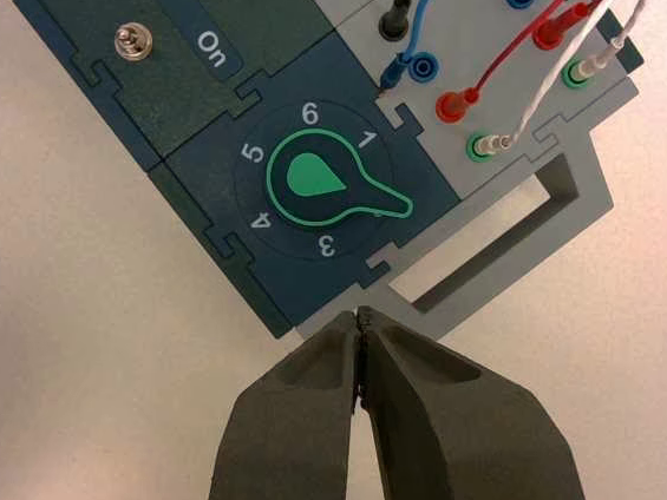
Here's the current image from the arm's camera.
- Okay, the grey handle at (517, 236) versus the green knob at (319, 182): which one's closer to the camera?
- The green knob
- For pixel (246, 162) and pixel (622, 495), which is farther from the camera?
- Pixel (622, 495)
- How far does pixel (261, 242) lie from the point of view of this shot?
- 9.2in
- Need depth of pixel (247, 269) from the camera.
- 9.3in
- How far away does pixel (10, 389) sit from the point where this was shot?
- 12.6in
